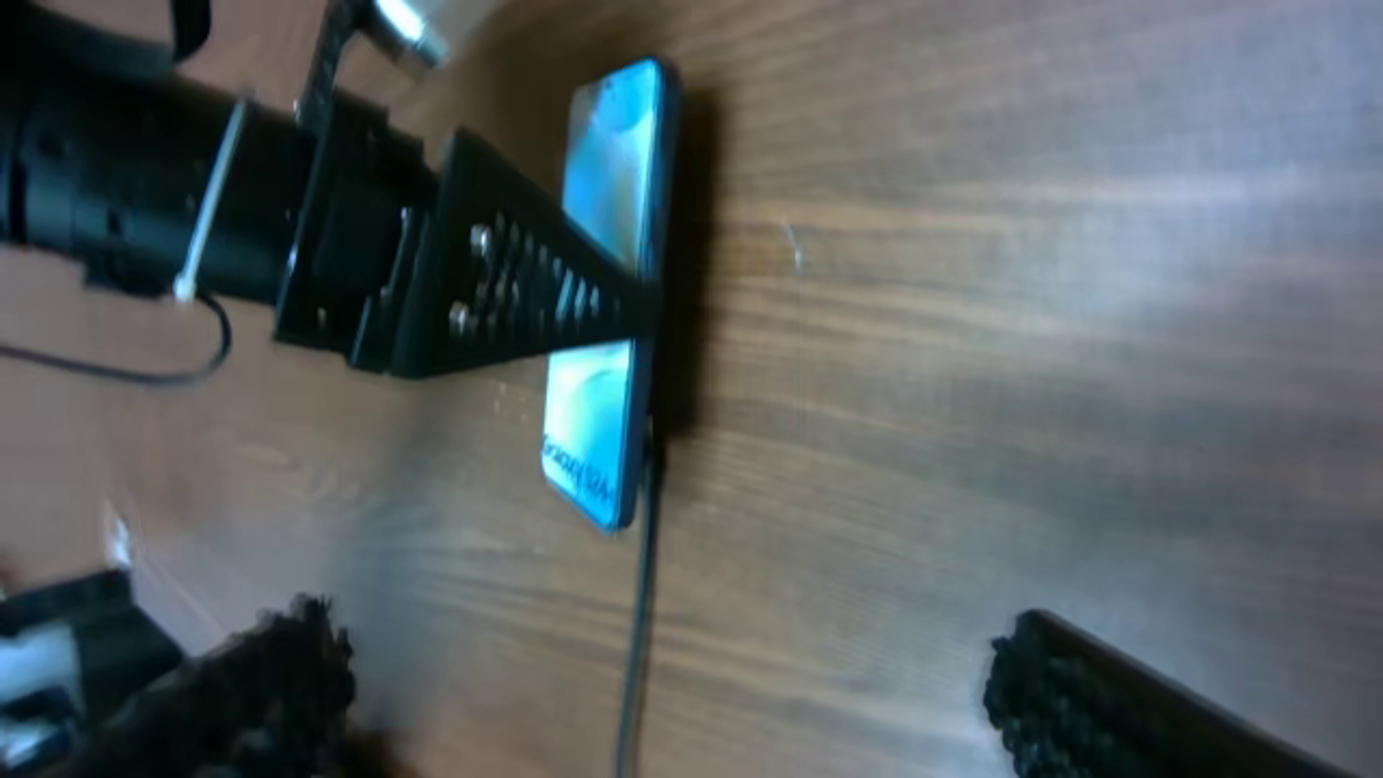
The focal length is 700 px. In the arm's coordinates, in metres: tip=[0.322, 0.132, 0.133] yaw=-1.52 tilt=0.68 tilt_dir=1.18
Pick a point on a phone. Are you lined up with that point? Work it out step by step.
Phone: pixel (621, 126)
Going straight down, the gripper lands at: (969, 445)
Gap right in the picture ≈ -0.110 m
Gap up in the picture ≈ 0.099 m
Picture right, in the arm's axes = (cos(yaw), sin(yaw)) = (cos(-1.52), sin(-1.52)) = (0.051, -0.999)
Picture up, in the arm's axes = (-sin(yaw), cos(yaw)) = (0.999, 0.051)
Move = gap right × picture right + gap up × picture up = -0.110 × (0.051, -0.999) + 0.099 × (0.999, 0.051) = (0.093, 0.115) m
New position = tip + move = (0.322, 0.132) + (0.093, 0.115) = (0.415, 0.247) m
Length of the move = √(0.093² + 0.115²) = 0.148 m
Lined up (within 0.02 m)? 0.148 ≥ 0.02, so no
